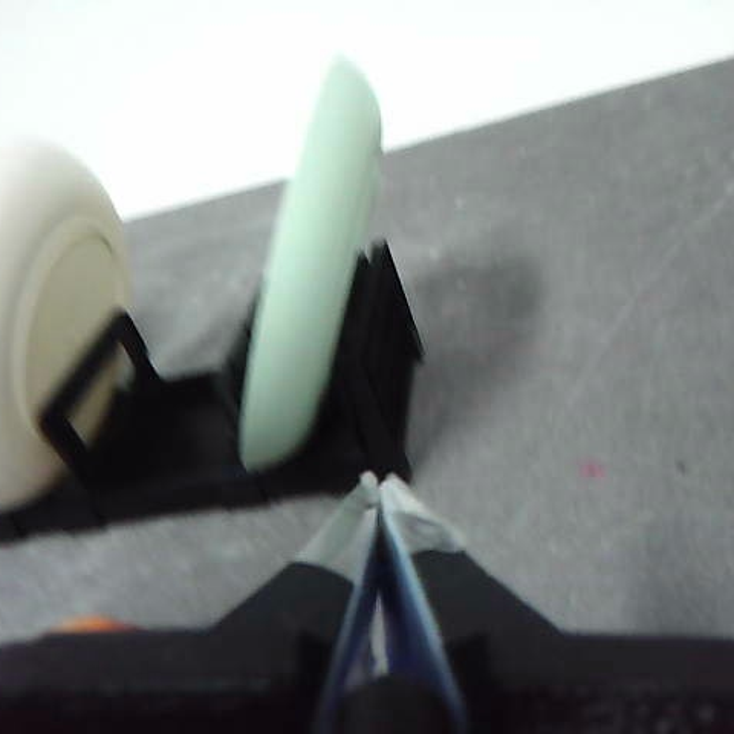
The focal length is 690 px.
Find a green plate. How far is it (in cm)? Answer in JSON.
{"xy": [315, 253], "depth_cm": 25.5}
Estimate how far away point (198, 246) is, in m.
0.70
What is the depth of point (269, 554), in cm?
33.2
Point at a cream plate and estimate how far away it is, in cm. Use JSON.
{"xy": [11, 321], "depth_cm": 31.4}
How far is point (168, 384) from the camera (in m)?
0.46
